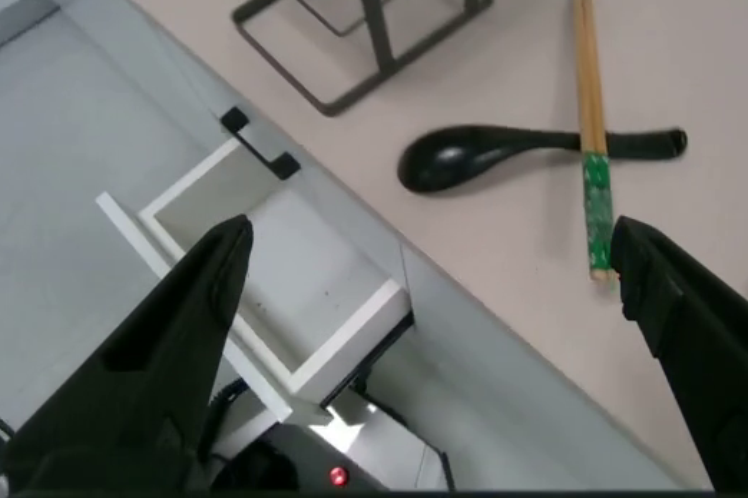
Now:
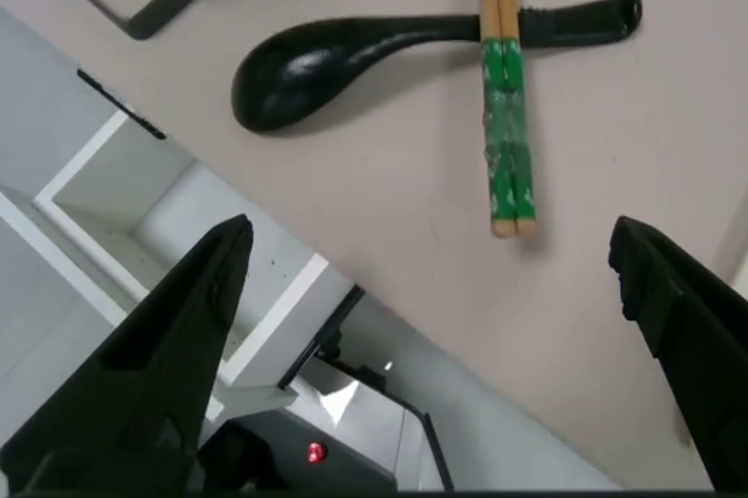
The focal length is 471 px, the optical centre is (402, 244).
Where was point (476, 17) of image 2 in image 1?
[577, 135]
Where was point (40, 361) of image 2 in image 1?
[75, 363]
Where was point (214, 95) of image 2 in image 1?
[382, 161]
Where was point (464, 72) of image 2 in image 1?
[562, 169]
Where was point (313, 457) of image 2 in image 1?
[337, 480]
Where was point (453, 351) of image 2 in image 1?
[548, 357]
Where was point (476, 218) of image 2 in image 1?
[573, 267]
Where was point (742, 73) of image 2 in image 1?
out of view
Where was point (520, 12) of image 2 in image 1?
[606, 133]
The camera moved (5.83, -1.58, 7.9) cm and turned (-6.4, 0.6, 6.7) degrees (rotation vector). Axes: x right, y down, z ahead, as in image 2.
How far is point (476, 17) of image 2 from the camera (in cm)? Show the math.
In image 1: (577, 135)
Lens distortion: small
Without the rotation = (577, 135) rotated by (6.4, -0.6, -6.7) degrees = (560, 58)
Disparity in x = 560 - 476 = 84 px
Pixels from centre = 560 - 402 = 158 px
Depth = (focal length * move right - pixels from centre * move ahead) / disparity = (471 * 5.83 - 158 * 7.9) / 84 = (2745.93 - 1248.2) / 84 = 1497.73 / 84 = 17.8 cm
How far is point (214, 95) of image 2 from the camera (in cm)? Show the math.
In image 1: (382, 161)
Lens distortion: small
Without the rotation = (382, 161) rotated by (6.4, -0.6, -6.7) degrees = (364, 109)
Disparity in x = 364 - 214 = 150 px
Pixels from centre = 364 - 402 = -38 px
Depth = (focal length * move right - pixels from centre * move ahead) / disparity = (471 * 5.83 - (-38) * 7.9) / 150 = (2745.93 - (-300.2)) / 150 = 3046.13 / 150 = 20.3 cm
